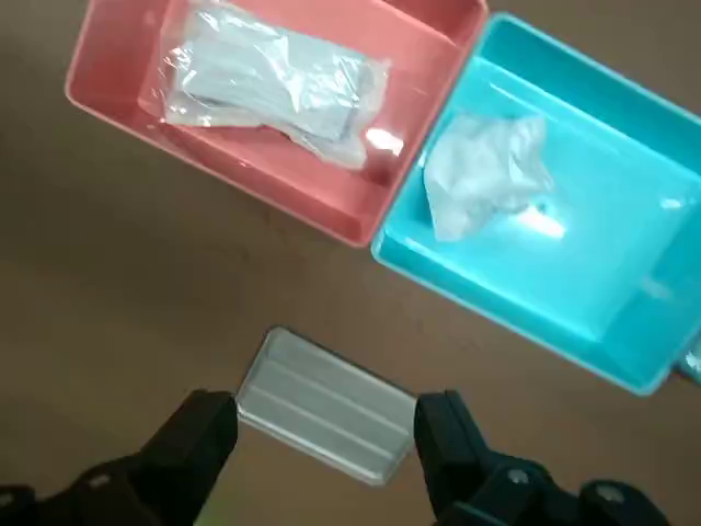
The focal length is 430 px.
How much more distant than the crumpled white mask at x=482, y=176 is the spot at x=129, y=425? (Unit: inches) 6.0 inches
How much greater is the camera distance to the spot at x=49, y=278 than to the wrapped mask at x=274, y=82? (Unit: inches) 3.2 inches
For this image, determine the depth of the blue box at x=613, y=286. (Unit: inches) 18.8 inches
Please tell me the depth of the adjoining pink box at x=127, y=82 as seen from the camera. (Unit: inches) 17.1 inches
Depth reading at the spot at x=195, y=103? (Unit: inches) 18.3 inches
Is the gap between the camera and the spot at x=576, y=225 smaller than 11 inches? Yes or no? No
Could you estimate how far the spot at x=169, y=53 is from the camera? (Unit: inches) 17.9 inches
